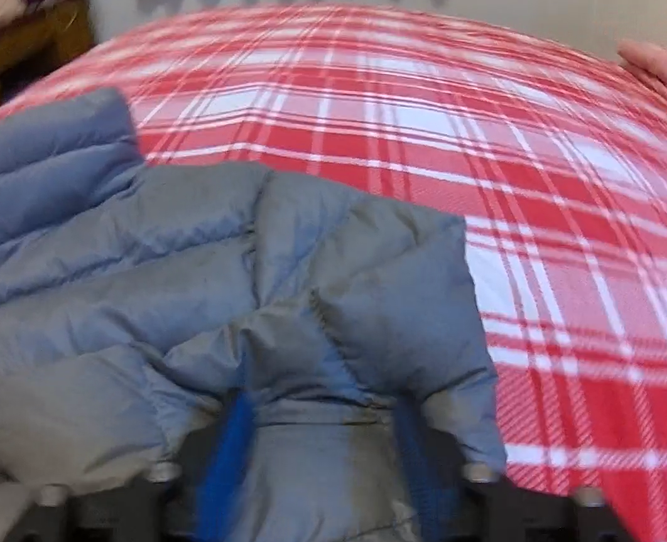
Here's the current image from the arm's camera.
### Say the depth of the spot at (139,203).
0.166 m

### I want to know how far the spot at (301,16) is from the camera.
0.681 m

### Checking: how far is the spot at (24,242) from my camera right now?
0.152 m

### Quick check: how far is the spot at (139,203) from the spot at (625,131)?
0.502 m

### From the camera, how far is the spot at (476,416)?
0.105 m

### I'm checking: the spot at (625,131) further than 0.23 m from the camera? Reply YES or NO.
YES

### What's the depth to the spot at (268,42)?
0.495 m

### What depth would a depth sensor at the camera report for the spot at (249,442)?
0.104 m

